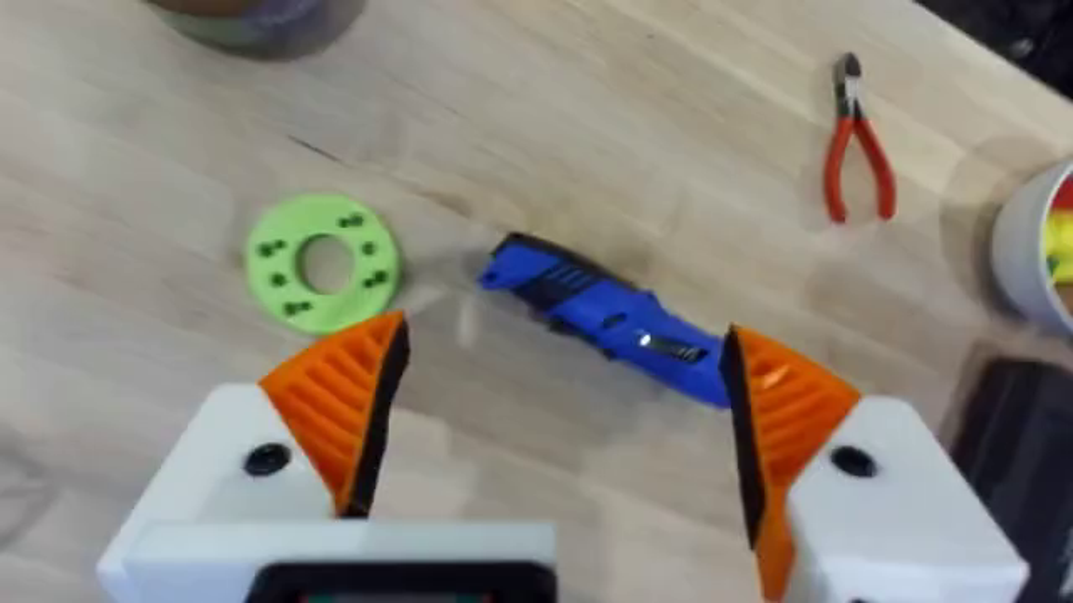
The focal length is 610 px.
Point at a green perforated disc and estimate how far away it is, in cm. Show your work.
Pixel: (311, 216)
Edge pixels: (252, 289), (389, 234)
Size in the image = sqrt((389 - 252)^2 + (289 - 234)^2) = 148 px
Physical size: about 8.8 cm
Distance = focal length * physical size / size in the image = 610 * 8.8 / 148 = 36.3 cm
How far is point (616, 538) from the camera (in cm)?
44.7
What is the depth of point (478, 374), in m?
0.423
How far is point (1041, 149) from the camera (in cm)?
52.9
